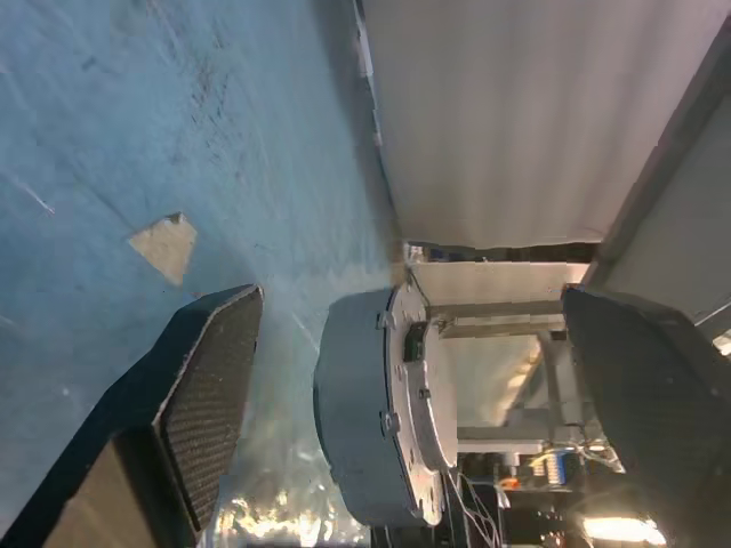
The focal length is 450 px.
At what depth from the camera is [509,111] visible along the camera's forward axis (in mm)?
680

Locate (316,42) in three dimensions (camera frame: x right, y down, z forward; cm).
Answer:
(-4.1, -19.5, 37.5)

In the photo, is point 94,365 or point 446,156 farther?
point 446,156

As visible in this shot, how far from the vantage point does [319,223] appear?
1.133 ft

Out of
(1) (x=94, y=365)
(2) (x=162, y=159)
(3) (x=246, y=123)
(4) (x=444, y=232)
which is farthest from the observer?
(4) (x=444, y=232)

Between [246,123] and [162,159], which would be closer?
[162,159]

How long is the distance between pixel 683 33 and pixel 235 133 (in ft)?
1.963

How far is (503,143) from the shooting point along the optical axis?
2.420ft

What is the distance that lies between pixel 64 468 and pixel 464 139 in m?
0.757

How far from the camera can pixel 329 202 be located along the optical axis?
15.11 inches

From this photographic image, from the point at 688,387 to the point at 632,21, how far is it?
0.632 meters

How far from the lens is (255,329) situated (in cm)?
10.4

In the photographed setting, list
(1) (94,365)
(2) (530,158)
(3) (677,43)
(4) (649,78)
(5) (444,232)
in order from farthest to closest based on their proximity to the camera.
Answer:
(5) (444,232) → (2) (530,158) → (4) (649,78) → (3) (677,43) → (1) (94,365)

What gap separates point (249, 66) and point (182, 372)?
0.206m

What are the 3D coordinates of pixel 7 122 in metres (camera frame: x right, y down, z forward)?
(-0.077, -0.033, 0.095)

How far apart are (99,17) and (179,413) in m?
0.121

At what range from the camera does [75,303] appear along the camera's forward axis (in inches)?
4.32

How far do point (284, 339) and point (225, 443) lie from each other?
0.175 metres

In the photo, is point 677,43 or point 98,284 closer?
point 98,284

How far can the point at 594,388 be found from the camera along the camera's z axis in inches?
3.61

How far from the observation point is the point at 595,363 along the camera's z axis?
0.091m

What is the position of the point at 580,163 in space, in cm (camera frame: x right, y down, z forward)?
(36.3, -18.8, 75.8)

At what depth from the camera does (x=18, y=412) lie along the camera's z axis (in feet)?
0.305
